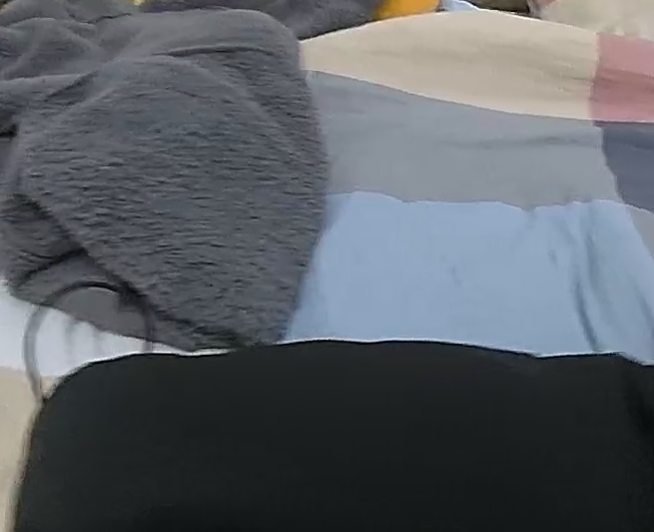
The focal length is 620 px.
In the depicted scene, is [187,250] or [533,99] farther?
[533,99]

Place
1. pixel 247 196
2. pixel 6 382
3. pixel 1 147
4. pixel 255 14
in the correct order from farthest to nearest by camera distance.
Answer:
1. pixel 255 14
2. pixel 1 147
3. pixel 247 196
4. pixel 6 382

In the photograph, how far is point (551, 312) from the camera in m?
0.320

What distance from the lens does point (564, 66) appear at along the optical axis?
0.526m

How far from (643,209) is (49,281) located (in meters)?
0.390

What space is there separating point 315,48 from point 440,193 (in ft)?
0.688

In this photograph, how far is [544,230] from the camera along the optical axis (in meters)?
0.377

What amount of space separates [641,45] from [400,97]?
0.281 m

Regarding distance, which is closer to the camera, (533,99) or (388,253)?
(388,253)

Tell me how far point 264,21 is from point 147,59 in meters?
0.118

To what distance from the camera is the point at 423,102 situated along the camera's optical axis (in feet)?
1.625

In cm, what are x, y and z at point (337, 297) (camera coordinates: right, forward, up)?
(0.5, 33.1, -1.7)

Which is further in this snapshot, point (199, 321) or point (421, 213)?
point (421, 213)

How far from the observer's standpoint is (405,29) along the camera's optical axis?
0.538 m

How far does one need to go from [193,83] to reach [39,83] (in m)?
0.126

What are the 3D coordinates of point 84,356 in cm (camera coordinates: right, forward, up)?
(-12.6, 30.2, -4.3)

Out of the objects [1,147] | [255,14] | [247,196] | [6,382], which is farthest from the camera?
[255,14]

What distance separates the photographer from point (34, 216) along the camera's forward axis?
318 mm

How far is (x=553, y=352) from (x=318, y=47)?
1.161ft

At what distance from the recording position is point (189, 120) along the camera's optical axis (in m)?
0.341

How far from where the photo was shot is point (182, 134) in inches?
13.10

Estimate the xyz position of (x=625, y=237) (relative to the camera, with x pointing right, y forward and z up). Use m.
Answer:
(0.189, 0.362, 0.023)

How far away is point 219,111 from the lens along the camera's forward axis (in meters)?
0.358
